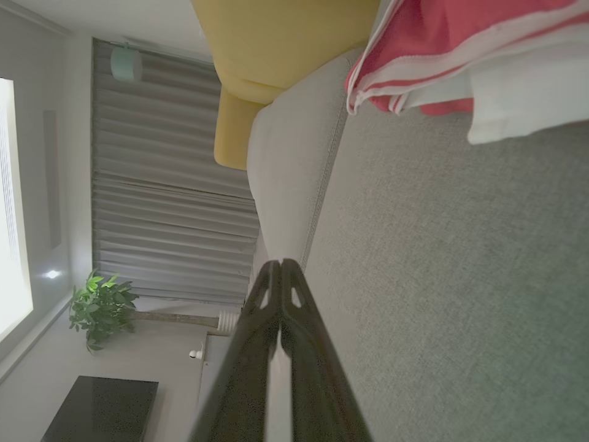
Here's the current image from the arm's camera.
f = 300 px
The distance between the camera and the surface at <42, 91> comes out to 2.76 m.
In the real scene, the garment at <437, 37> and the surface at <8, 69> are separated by 3.40 m, point to point.
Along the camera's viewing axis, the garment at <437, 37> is 0.15 m out.
